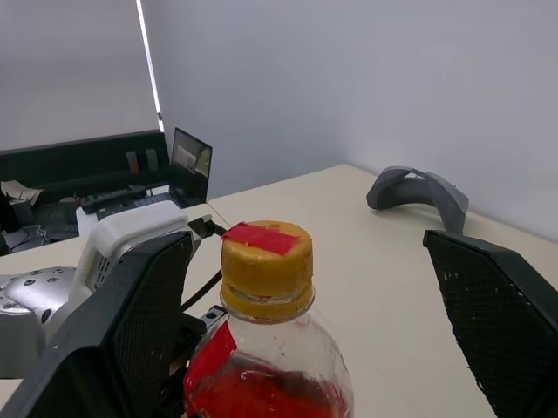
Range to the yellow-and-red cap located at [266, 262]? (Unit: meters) ~0.090 meters
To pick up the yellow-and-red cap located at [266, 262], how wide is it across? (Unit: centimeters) ~2.6 centimeters
